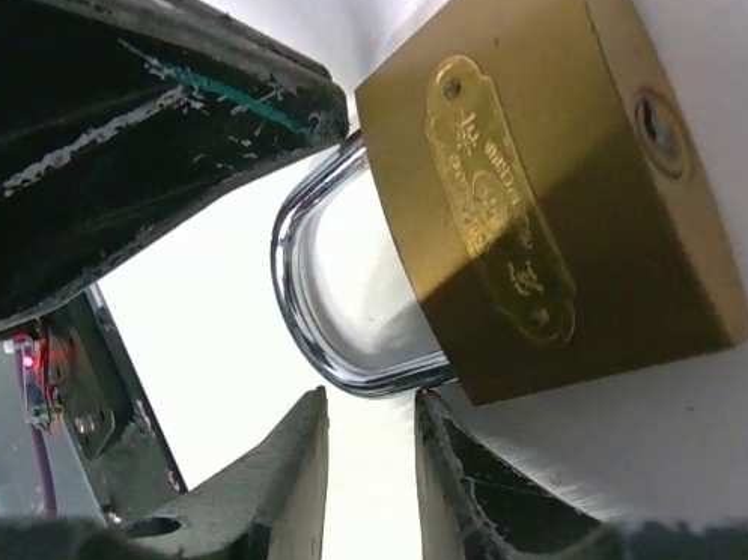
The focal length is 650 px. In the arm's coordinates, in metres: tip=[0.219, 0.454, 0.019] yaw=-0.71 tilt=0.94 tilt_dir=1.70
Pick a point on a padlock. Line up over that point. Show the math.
Padlock: at (529, 154)
Going straight down, the gripper lands at: (399, 390)
Gap right in the image ~ 0.043 m
Gap up in the image ~ 0.057 m
Image right, in the arm's axes = (cos(yaw), sin(yaw)) = (cos(-0.71), sin(-0.71)) = (0.758, -0.652)
Image up, in the arm's axes = (-sin(yaw), cos(yaw)) = (0.652, 0.758)
Move = gap right * image right + gap up * image up = 0.043 * (0.758, -0.652) + 0.057 * (0.652, 0.758) = (0.070, 0.015) m
New position = tip + move = (0.219, 0.454) + (0.070, 0.015) = (0.289, 0.469) m
Length of the move = sqrt(0.070**2 + 0.015**2) = 0.072 m
Lined up to begin with (within 0.02 m)? 0.072 >= 0.02, so no
